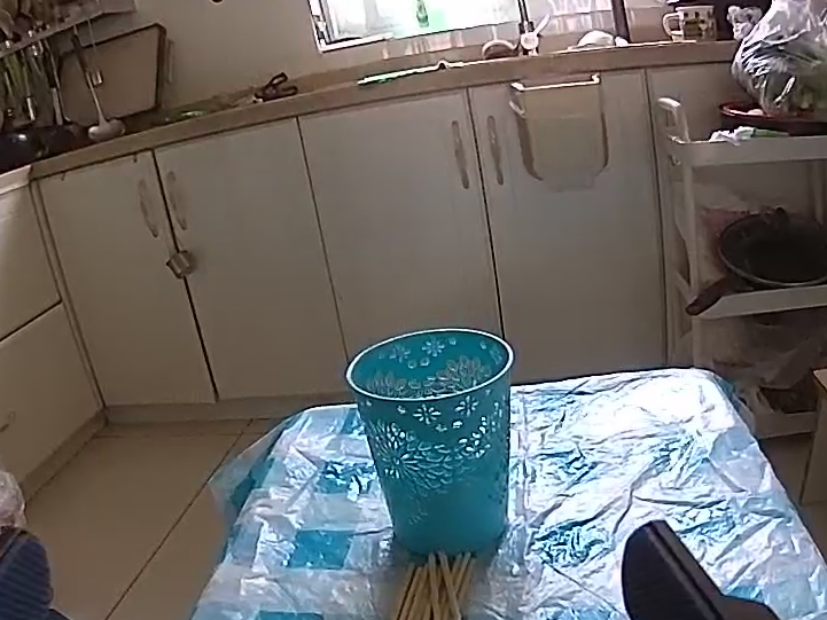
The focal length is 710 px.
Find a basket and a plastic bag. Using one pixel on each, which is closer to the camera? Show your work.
Basket: pixel (453, 426), depth ≈ 50.8 cm
Plastic bag: pixel (792, 64), depth ≈ 93.5 cm
Compare the depths: 50.8 < 93.5
Closer to the camera: basket
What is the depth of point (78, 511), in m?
1.567
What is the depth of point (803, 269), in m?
1.117
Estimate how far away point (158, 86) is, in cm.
198.9
